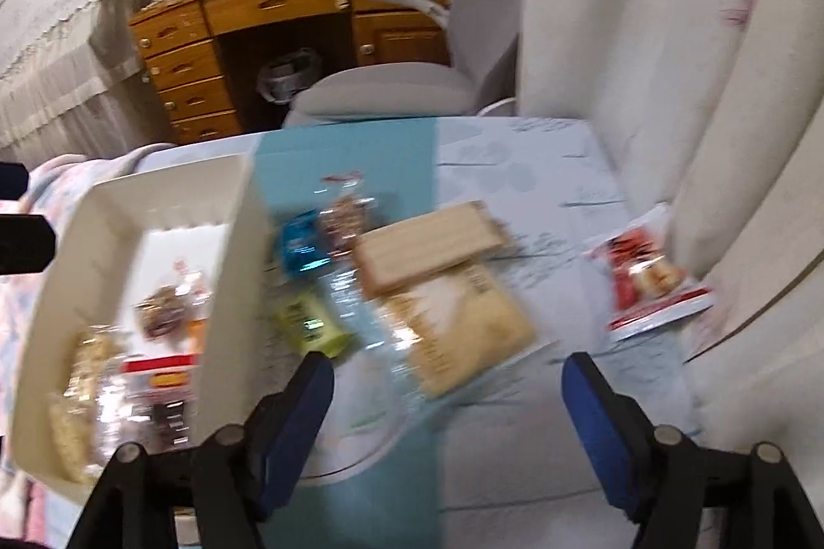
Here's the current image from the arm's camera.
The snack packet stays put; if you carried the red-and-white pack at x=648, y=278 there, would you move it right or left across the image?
Left
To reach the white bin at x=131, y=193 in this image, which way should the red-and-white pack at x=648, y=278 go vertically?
Up
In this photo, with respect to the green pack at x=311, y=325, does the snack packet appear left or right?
Right
